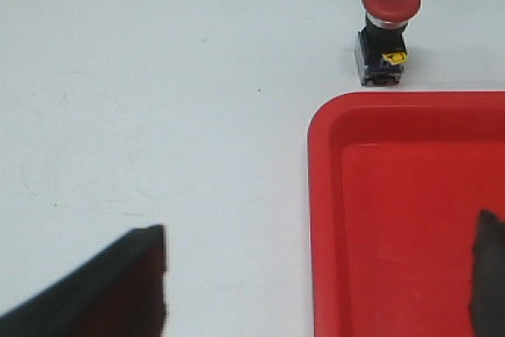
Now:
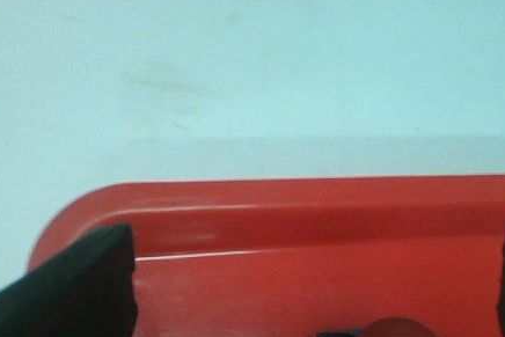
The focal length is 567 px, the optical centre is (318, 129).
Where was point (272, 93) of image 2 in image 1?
[436, 59]
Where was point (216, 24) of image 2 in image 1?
hidden
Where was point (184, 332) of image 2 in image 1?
[394, 192]
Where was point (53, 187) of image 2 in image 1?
[308, 111]
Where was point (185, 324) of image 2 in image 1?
[395, 188]
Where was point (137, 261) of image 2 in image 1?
[361, 151]
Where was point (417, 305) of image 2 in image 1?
out of view
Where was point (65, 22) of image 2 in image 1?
[305, 23]
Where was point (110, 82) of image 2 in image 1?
[334, 55]
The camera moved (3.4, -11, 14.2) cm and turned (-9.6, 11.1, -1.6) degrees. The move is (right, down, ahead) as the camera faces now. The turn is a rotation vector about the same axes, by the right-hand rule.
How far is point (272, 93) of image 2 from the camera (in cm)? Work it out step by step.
In image 1: (436, 59)
Lens distortion: small
With the camera's turn undone = (436, 59) rotated by (9.6, -11.1, 1.6) degrees = (330, -36)
Shift in y = -36 - 93 = -129 px
Pixels from centre = -36 - 129 = -165 px
Depth = (focal length · move down - pixels from centre · move ahead) / shift = (567 · (-11) - (-165) · 14.2) / (-129) = (-6237 - (-2343)) / (-129) = -3894 / (-129) = 30.2 cm
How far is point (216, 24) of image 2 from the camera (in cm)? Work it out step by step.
In image 1: hidden, so can't triangulate
Depth ≈ 31.0 cm
